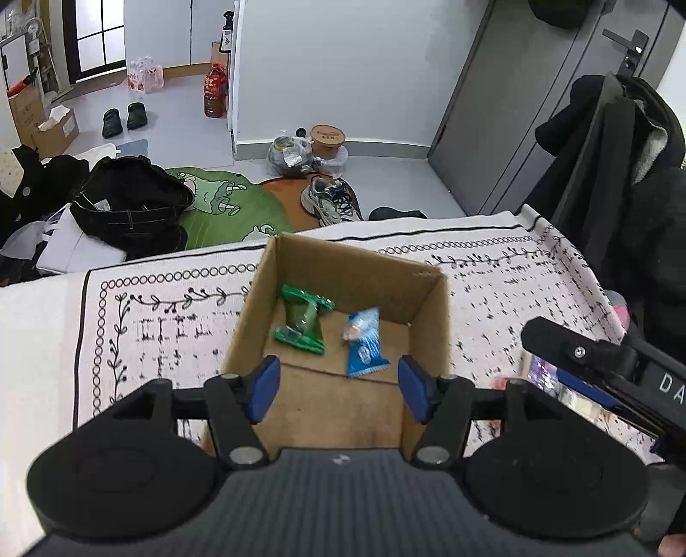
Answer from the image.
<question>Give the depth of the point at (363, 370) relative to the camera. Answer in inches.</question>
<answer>11.4 in</answer>
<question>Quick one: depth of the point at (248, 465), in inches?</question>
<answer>2.2 in</answer>
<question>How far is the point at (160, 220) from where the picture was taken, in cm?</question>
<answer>81.8 cm</answer>
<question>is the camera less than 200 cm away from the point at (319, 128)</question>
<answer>yes</answer>
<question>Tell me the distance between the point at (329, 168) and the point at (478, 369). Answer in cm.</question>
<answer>104.0 cm</answer>
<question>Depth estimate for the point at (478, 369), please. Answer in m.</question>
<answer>0.325 m</answer>
